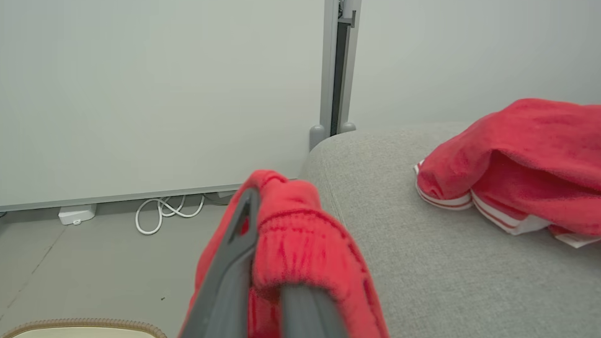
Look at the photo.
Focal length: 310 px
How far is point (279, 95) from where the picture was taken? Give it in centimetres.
That's 72.5 cm.

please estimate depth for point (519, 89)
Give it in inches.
It's roughly 31.6 in from the lens.

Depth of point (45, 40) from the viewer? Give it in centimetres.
Depth: 57.0 cm.

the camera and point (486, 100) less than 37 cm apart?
Nope.

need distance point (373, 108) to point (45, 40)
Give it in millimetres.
It comes to 748 mm.

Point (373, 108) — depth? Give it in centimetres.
I'd estimate 78.8 cm.

